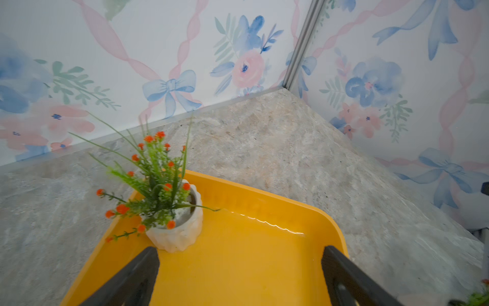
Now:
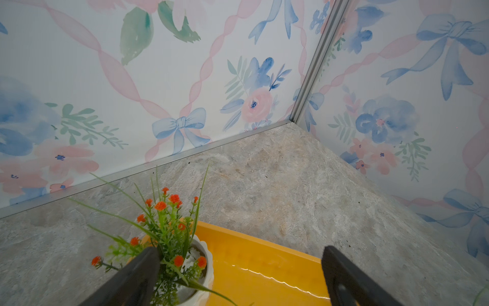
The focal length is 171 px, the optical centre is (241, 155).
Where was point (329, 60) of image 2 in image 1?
[322, 20]
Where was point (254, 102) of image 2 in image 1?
[245, 66]
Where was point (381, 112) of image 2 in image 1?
[370, 75]
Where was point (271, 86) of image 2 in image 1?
[262, 49]
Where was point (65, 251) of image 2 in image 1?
[72, 197]
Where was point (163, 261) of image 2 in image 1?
[156, 185]
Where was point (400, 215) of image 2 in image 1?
[377, 173]
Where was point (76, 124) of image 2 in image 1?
[68, 83]
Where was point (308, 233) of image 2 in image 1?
[291, 186]
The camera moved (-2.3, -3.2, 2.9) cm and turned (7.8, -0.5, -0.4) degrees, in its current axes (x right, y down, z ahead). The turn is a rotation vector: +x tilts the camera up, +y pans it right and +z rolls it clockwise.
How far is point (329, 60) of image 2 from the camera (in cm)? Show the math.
Match in image 1: (322, 20)
Lens distortion: small, but non-square pixels can throw off triangulation
Depth ≈ 59.5 cm
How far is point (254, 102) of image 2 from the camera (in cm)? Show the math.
Match in image 1: (245, 66)
Lens distortion: small, but non-square pixels can throw off triangulation
Depth ≈ 56.4 cm
